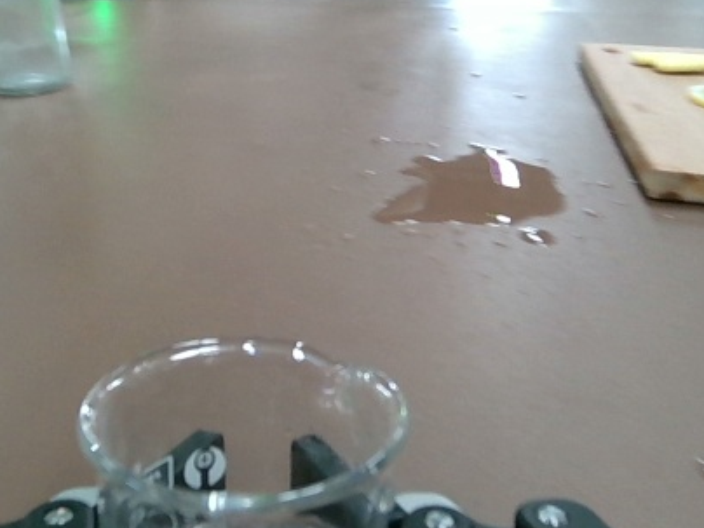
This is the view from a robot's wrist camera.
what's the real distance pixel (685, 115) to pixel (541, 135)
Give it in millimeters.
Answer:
I'd say 91mm.
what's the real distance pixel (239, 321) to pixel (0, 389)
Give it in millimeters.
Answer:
I'd say 87mm.
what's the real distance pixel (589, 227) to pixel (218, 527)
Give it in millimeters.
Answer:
I'd say 280mm.
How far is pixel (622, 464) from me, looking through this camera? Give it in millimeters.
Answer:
208mm, roughly.
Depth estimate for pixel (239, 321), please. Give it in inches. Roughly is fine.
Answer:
Looks like 10in.
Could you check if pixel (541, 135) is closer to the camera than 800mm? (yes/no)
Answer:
Yes
